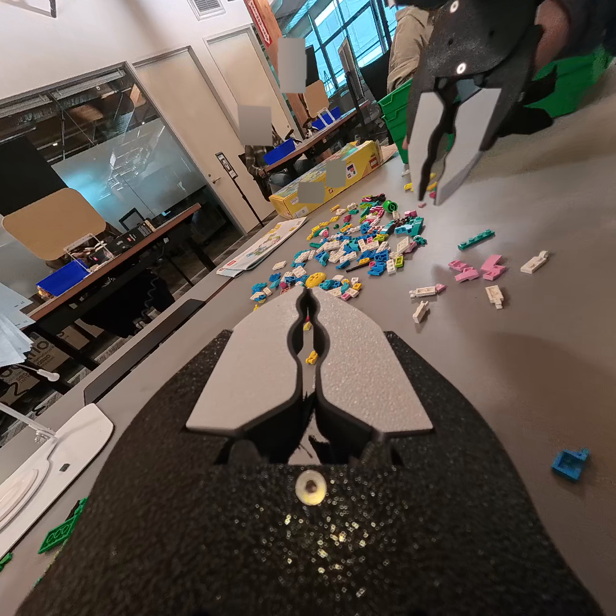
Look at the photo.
Prompt: So how far away from us is point column 346, row 389 in this picture (cm)?
Response: Approximately 7.4 centimetres.

Prompt: Is point column 221, row 133 set back farther from the camera than point column 534, row 322? Return a boolean.
Response: True

Prompt: the depth at point column 80, row 14 (cm)?
Response: Approximately 280.2 centimetres.

Prompt: How far into the scene is point column 106, row 88, counting from the camera (cm)?
Response: Approximately 307.6 centimetres.

Prompt: Find how much deeper point column 477, row 141 is than point column 512, row 335 in this image. Use cm.
Response: Approximately 4.7 centimetres.

Prompt: Could you work out the distance between point column 346, row 389 and point column 80, row 14 (cm)?
Response: Approximately 488.5 centimetres.

